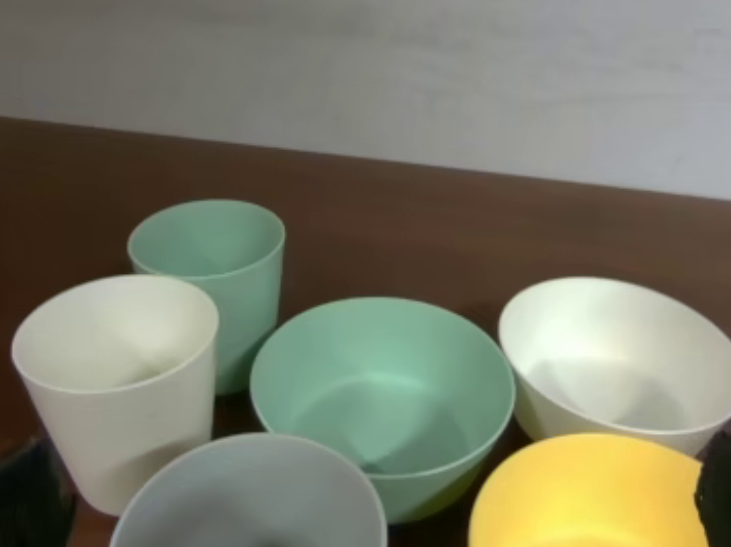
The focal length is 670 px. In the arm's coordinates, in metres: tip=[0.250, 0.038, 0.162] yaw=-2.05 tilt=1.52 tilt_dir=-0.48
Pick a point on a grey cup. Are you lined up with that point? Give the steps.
Grey cup: pixel (248, 525)
Going straight down, the gripper lands: below the image
Gap right in the image ≈ -0.041 m
Gap up in the image ≈ 0.083 m
Image right, in the arm's axes = (cos(yaw), sin(yaw)) = (cos(-2.05), sin(-2.05)) = (-0.461, -0.887)
Image up, in the arm's axes = (-sin(yaw), cos(yaw)) = (0.887, -0.461)
Move = gap right × image right + gap up × image up = -0.041 × (-0.461, -0.887) + 0.083 × (0.887, -0.461) = (0.093, -0.002) m
Goal = tip + move = (0.250, 0.038) + (0.093, -0.002) = (0.343, 0.036) m
Length of the move = √(0.093² + (-0.002)²) = 0.093 m
Lined up (within 0.02 m)? 0.093 ≥ 0.02, so no
